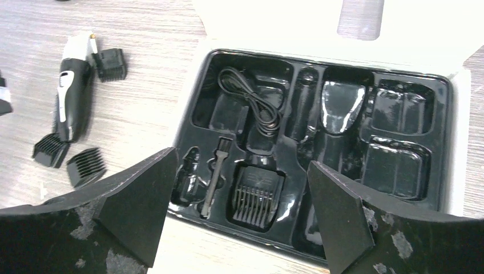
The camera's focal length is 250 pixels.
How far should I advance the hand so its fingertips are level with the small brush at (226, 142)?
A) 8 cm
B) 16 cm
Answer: A
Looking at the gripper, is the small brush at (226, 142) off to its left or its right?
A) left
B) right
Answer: A
